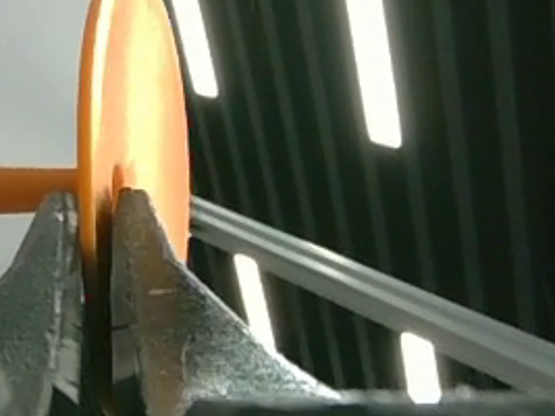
Between the surface at (356,385) and the surface at (460,73), the distance is 4.4 feet.
The surface at (371,369) sits 10.0 feet from the camera.
Judging by eye, the surface at (383,115) is 8.0 feet from the camera.
The nearer to the camera, of the surface at (524,321) and the surface at (356,385), is the surface at (524,321).
